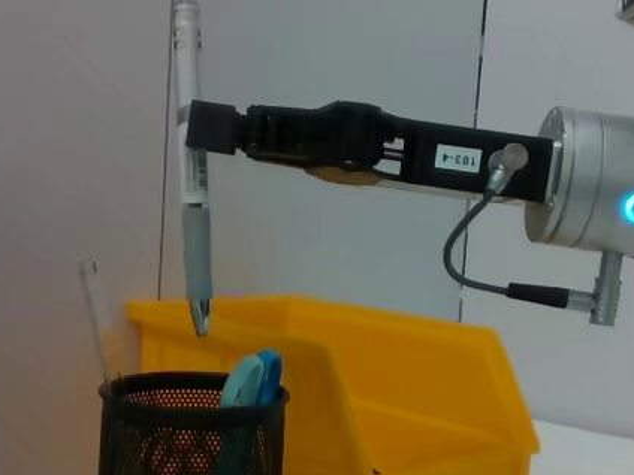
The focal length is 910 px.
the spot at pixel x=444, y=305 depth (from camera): 889 mm
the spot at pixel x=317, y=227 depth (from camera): 717 mm
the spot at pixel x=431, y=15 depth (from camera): 821 mm
